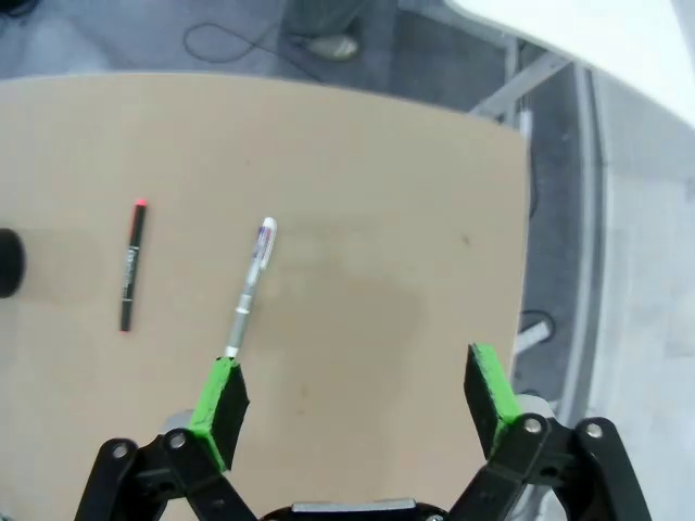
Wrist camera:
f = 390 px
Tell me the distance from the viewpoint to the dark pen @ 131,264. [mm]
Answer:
Estimated at 344 mm.
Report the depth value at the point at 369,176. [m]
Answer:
It's 0.381 m away.
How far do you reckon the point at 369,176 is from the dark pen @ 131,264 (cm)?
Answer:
Roughly 25.0 cm.
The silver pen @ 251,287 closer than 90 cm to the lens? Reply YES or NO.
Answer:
YES
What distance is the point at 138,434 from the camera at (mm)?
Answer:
Roughly 345 mm from the viewpoint.
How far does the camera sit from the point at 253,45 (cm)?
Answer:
About 123.1 cm.
